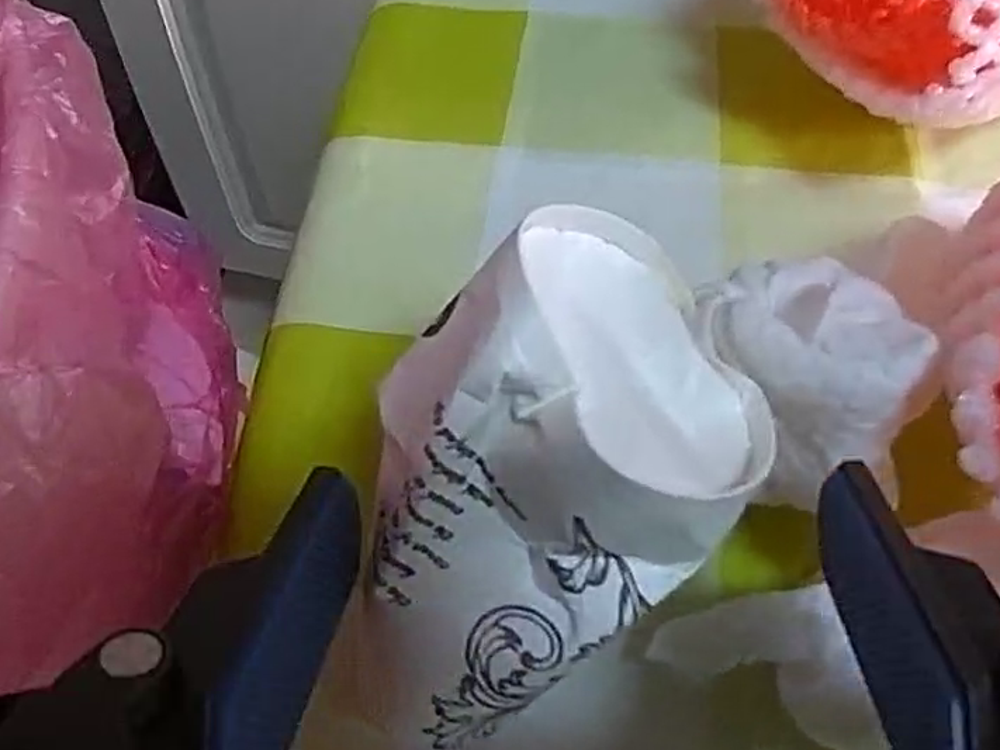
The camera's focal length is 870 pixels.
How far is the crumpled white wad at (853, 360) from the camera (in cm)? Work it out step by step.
Physical span ~ 2.8 cm
Opposite edges: (762, 392), (931, 334)
Apparent span = sqrt((931 - 762)**2 + (392 - 334)**2) = 179 px
Distance from the camera = focal length * physical span / apparent span = 870 * 2.8 / 179 = 13.6 cm
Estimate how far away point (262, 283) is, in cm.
83.1
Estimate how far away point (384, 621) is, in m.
0.116
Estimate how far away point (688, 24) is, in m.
0.253
